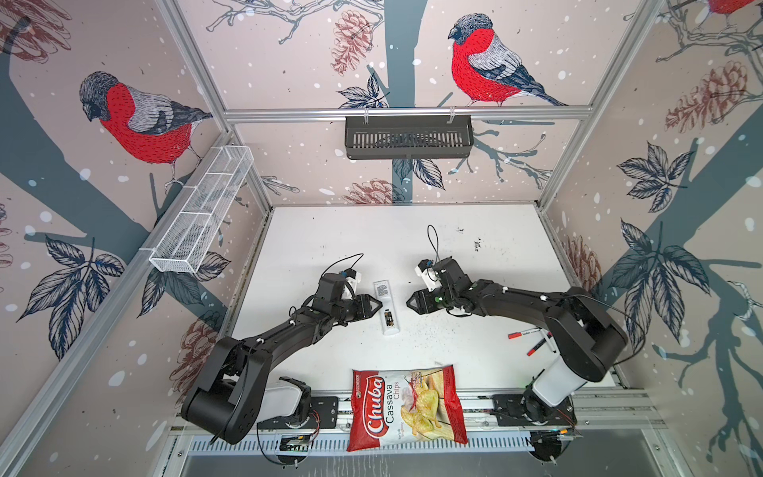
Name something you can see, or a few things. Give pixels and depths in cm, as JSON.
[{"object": "black hanging wire basket", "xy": [366, 140], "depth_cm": 97.0}, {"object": "white mesh wire basket", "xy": [182, 247], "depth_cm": 72.0}, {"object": "red Chuba cassava chips bag", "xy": [393, 407], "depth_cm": 71.3}]
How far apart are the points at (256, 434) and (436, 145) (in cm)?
102.9
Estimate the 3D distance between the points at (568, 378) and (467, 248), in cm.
59.8
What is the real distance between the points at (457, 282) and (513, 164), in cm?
66.0
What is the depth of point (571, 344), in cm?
46.1
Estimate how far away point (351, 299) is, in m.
0.80
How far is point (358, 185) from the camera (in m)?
1.24
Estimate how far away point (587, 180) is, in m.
0.99
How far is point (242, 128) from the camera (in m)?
1.02
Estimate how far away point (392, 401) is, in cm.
72.3
